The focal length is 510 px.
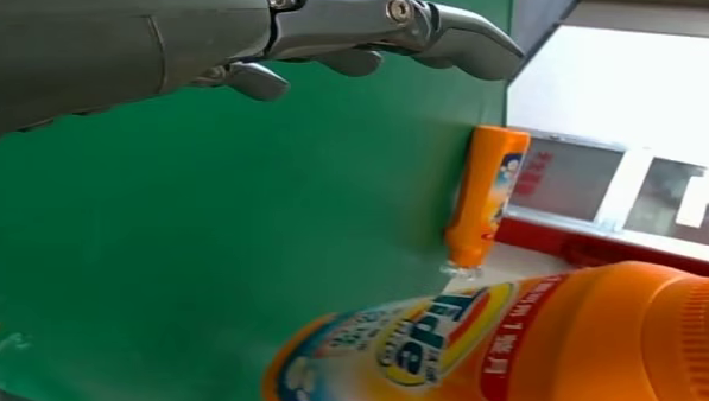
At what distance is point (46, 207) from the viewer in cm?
25.0

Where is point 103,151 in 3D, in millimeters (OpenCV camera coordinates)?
(-130, -26, 265)

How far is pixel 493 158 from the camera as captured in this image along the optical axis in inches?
23.11

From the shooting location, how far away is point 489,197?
600 mm

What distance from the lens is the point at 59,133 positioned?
9.58 inches

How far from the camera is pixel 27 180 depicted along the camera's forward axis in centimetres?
23.9

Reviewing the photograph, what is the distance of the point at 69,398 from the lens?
11.68 inches

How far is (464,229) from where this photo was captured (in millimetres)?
619

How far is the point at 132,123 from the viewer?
0.896 ft

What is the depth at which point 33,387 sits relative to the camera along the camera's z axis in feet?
0.907
